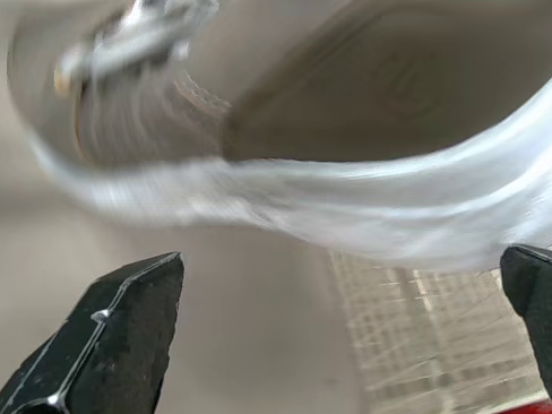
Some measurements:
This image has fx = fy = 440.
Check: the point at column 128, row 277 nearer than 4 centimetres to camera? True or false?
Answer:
false
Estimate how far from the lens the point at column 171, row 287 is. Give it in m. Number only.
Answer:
0.10
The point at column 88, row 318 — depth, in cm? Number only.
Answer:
7
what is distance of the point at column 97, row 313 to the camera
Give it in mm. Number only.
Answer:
70
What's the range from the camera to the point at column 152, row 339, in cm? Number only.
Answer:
8
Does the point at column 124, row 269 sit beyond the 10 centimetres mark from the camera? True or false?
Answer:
false
